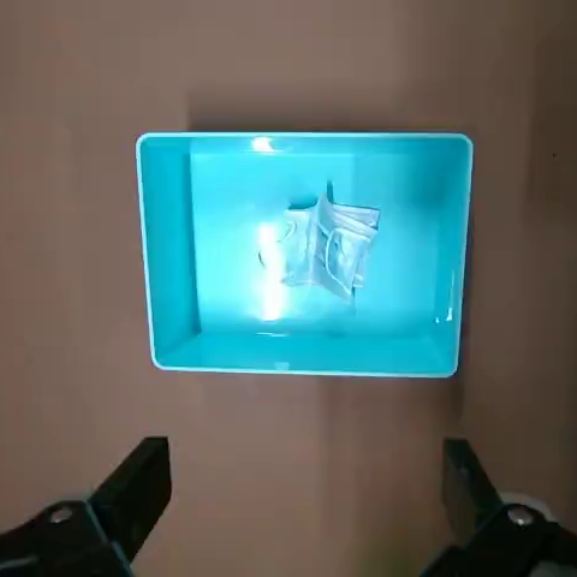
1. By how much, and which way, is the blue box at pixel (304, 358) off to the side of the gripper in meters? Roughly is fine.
0.03 m to the left
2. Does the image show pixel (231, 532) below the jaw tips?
yes
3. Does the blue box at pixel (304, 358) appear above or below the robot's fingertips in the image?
above
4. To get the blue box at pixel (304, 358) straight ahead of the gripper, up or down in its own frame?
down
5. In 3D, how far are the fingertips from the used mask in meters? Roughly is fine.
0.41 m
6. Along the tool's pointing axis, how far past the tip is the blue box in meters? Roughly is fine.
0.36 m
